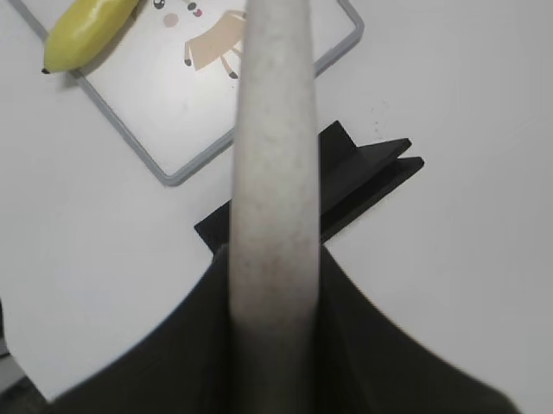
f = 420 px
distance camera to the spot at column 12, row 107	348 mm
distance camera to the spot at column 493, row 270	389 mm
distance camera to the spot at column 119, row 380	62 mm
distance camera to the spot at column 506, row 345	395 mm
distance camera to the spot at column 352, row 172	280 mm
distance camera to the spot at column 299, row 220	84 mm
